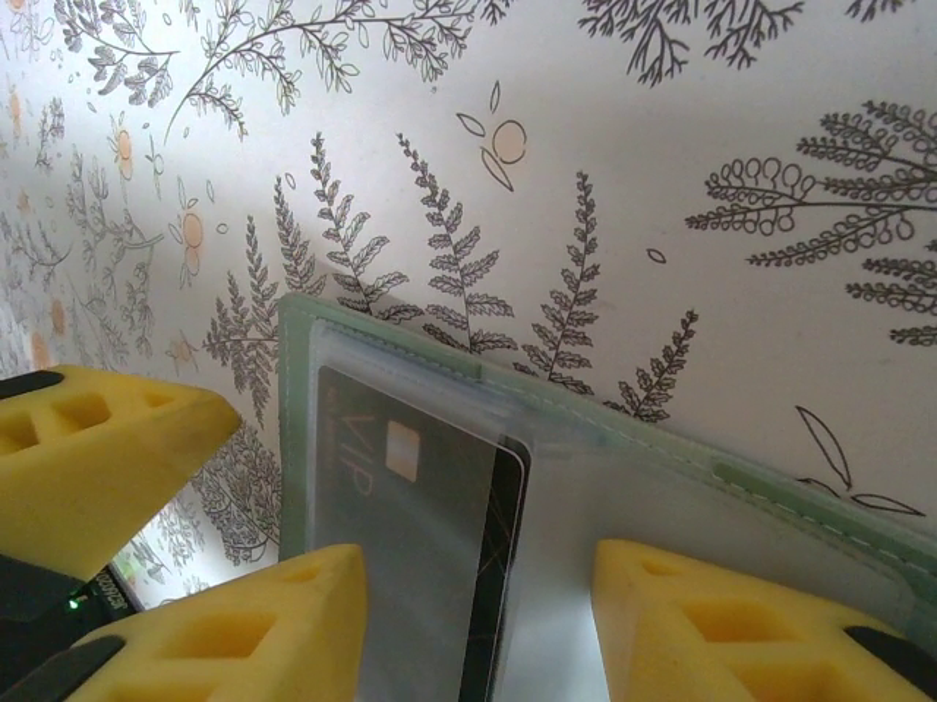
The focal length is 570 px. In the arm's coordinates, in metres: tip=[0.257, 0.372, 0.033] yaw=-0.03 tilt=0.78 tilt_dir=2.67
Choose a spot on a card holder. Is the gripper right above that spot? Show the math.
Card holder: at (609, 476)
Spot straight below the gripper: (529, 538)
Error right in the image ≈ 0.014 m
Error up in the image ≈ 0.013 m
Image right, in the arm's axes = (cos(yaw), sin(yaw)) = (cos(-0.03), sin(-0.03)) = (1.000, -0.030)
Image up, in the arm's axes = (-sin(yaw), cos(yaw)) = (0.030, 1.000)
Move = error right × image right + error up × image up = 0.014 × (1.000, -0.030) + 0.013 × (0.030, 1.000) = (0.014, 0.013) m
Target = tip + move = (0.257, 0.372) + (0.014, 0.013) = (0.271, 0.385) m
Length of the move = √(0.014² + 0.013²) = 0.019 m
Lined up (within 0.02 m)? 0.019 < 0.02, so yes
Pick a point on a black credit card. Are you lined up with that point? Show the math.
Black credit card: at (412, 489)
Spot straight below the gripper: (529, 538)
Error right in the image ≈ -0.029 m
Error up in the image ≈ 0.003 m
Image right, in the arm's axes = (cos(yaw), sin(yaw)) = (cos(-0.03), sin(-0.03)) = (1.000, -0.030)
Image up, in the arm's axes = (-sin(yaw), cos(yaw)) = (0.030, 1.000)
Move = error right × image right + error up × image up = -0.029 × (1.000, -0.030) + 0.003 × (0.030, 1.000) = (-0.029, 0.004) m
Target = tip + move = (0.257, 0.372) + (-0.029, 0.004) = (0.228, 0.376) m
Length of the move = √((-0.029)² + 0.004²) = 0.029 m
Lined up (within 0.02 m)? 0.029 ≥ 0.02, so no
